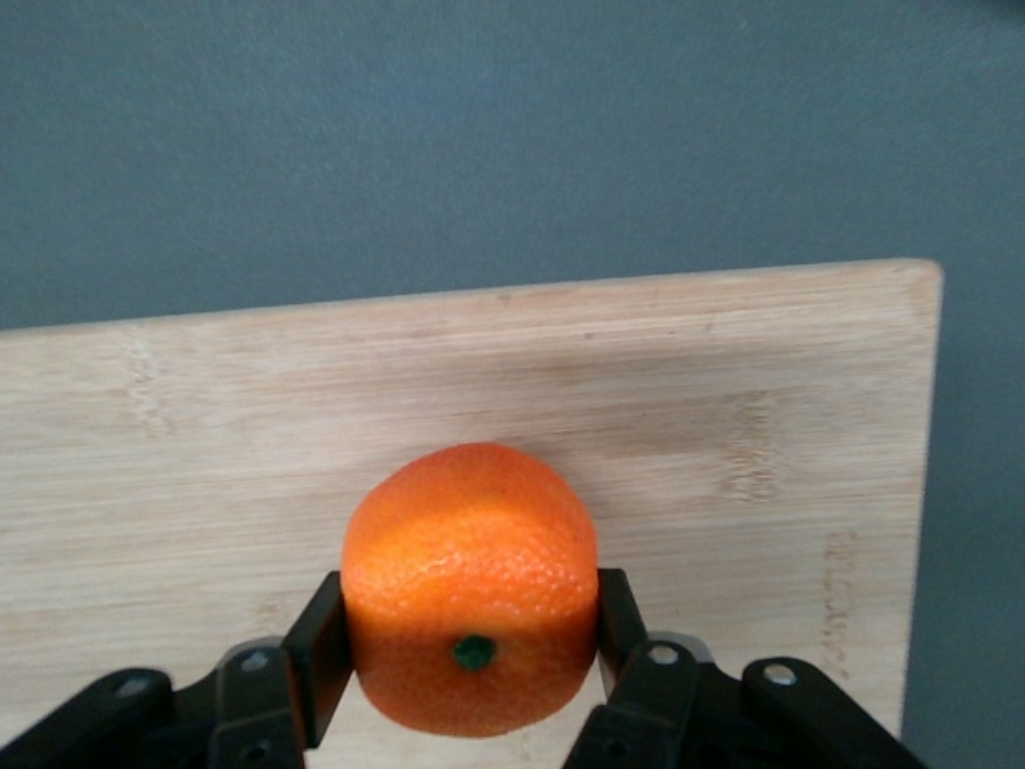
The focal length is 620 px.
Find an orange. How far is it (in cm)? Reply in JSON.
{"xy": [468, 609], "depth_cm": 13.1}
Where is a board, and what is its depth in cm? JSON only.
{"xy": [721, 418], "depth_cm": 18.9}
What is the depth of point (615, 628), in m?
0.127
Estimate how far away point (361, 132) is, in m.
0.181
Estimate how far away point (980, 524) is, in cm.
21.4
